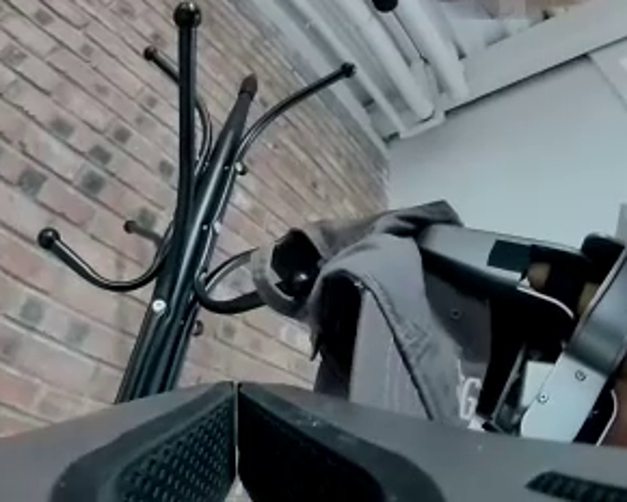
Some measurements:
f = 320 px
- Can you measure the coat stand at (184, 249) to pixel (113, 345) (mm)? Roughly is fine. Format: JSON
- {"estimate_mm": 305}
- Estimate the camera's range to pixel (5, 386). In mm, please. Roughly is fine. Format: JSON
- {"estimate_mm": 306}
- Could you work out the distance between pixel (470, 59) and pixel (496, 139) (mm)? Roughly is fine. Format: JSON
- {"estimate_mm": 480}
- Given the coat stand at (184, 249) and pixel (9, 180), return the one closer to the camera. Format: JSON
- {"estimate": "coat stand at (184, 249)"}
- Pixel (519, 135) is how far from the camera (mm)? Roughly is fine. Format: JSON
- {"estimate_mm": 1340}
- the depth at pixel (496, 139) (mm)? Roughly is fine. Format: JSON
- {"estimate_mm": 1398}
- Does pixel (113, 345) or pixel (470, 59) sit farther from the camera? Format: JSON
- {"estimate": "pixel (470, 59)"}
- Give me the range from the camera to pixel (511, 74). In mm, please. Roughly is fine. Format: JSON
- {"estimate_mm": 1383}
